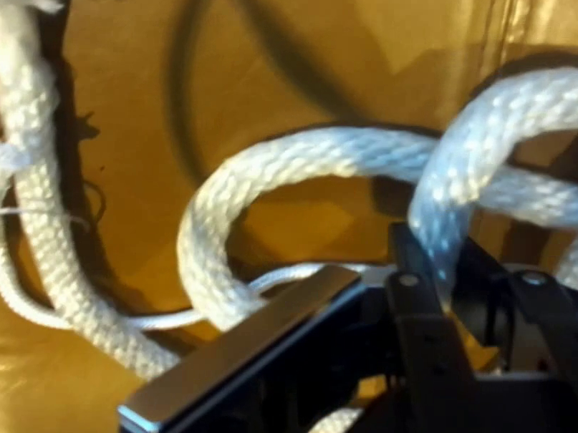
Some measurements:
The spot at pixel (483, 209) sits 16.9cm from the camera.
The image puts the spot at pixel (445, 346) at a depth of 9.3cm.
The camera is separated from the spot at pixel (410, 127) by 16.8cm.
